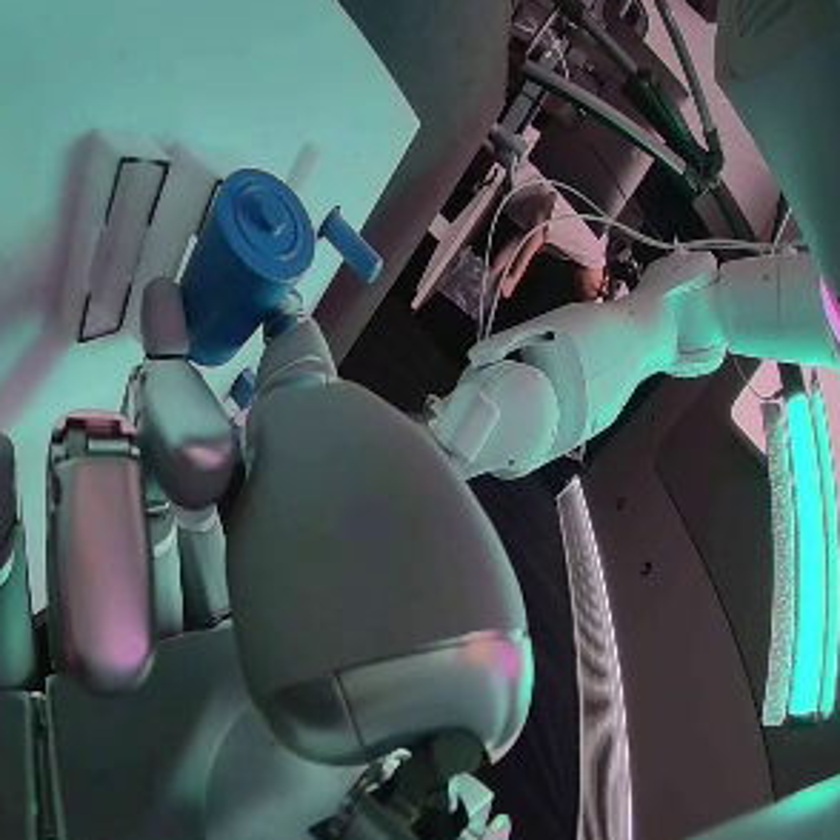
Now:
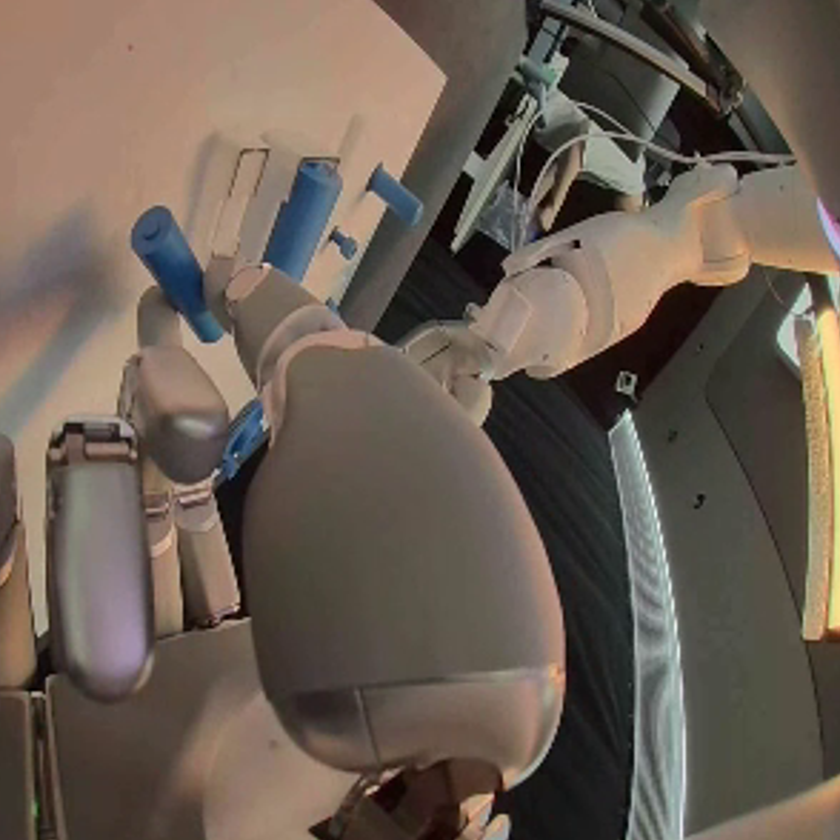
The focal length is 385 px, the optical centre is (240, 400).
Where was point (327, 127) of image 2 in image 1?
[272, 151]
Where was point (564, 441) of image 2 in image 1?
[512, 506]
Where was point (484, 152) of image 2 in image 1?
[450, 215]
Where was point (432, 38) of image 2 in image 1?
[408, 73]
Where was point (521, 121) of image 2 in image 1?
[489, 188]
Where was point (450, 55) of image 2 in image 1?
[425, 99]
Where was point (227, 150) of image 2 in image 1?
[107, 156]
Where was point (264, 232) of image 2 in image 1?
[175, 270]
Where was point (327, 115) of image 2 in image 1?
[269, 135]
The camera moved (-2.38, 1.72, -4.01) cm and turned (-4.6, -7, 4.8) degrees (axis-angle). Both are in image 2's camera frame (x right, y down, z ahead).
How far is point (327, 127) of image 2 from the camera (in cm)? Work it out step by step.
Match in image 1: (272, 151)
Lens distortion: too large to triangulate
Depth by eye ≈ 18.5 cm
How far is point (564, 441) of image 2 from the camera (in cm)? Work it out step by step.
Match in image 1: (512, 506)
Lens distortion: too large to triangulate
Depth by eye ≈ 177.4 cm
